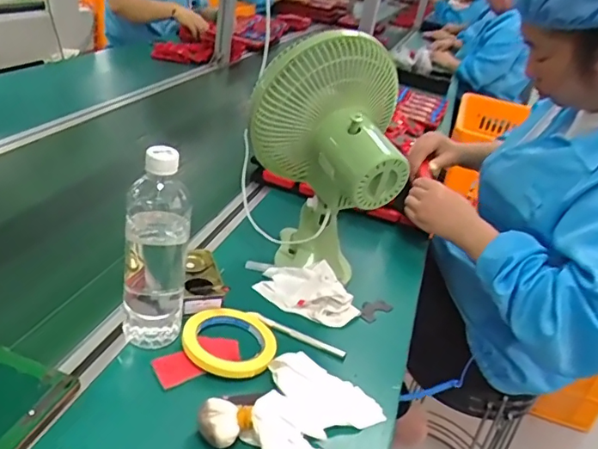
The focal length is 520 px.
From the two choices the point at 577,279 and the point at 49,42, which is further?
the point at 49,42

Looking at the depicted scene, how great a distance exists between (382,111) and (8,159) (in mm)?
1160

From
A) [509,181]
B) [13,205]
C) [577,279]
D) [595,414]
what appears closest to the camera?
[577,279]

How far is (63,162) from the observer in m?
1.488

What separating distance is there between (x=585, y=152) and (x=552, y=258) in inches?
6.42

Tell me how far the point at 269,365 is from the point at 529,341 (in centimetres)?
41.5

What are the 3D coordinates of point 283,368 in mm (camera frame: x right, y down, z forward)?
(-17, 152, 553)

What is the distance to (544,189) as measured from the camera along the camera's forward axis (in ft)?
2.663

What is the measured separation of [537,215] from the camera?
82.2cm

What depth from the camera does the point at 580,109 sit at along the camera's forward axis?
2.930 feet

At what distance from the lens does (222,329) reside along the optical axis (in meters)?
0.620

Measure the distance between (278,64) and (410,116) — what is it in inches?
39.19

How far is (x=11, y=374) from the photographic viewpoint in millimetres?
494

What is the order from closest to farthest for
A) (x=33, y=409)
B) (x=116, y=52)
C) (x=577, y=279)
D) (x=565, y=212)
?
(x=33, y=409), (x=577, y=279), (x=565, y=212), (x=116, y=52)

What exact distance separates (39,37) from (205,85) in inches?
19.01

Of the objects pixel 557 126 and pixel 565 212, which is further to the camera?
pixel 557 126

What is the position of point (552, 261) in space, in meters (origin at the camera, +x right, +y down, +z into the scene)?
(0.382, 0.055, 0.787)

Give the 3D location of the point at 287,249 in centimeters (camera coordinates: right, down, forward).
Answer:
(-1.7, 3.7, 76.4)

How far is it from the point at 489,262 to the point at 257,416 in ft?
1.459

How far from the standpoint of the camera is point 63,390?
490mm

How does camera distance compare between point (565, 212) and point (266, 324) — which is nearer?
point (266, 324)

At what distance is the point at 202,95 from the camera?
150.7 cm

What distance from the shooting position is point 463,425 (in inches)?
55.65
